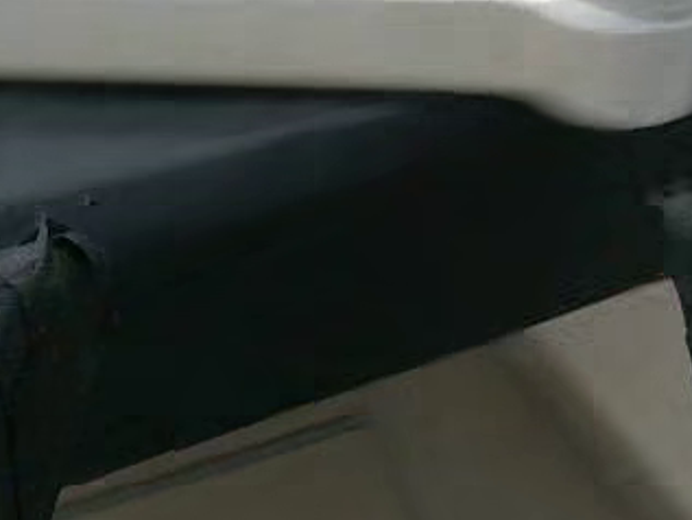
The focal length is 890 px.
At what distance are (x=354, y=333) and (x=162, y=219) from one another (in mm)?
85

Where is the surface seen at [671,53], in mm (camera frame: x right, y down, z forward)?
(102, -65, 275)

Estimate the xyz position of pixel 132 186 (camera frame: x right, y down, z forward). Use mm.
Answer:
(-68, -23, 277)

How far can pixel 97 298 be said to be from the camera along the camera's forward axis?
3.99 inches

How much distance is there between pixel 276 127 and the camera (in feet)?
0.966

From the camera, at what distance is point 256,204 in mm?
284

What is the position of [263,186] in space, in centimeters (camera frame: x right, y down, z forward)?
(-2.7, -2.4, 28.4)

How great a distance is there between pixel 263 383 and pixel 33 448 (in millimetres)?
241

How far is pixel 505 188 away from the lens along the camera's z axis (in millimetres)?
307

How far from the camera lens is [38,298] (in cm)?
8.5

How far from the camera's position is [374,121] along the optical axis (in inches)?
11.61

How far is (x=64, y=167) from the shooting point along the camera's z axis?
11.13 inches

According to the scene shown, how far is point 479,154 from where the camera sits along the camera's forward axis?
0.298 meters

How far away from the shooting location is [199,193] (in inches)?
11.02
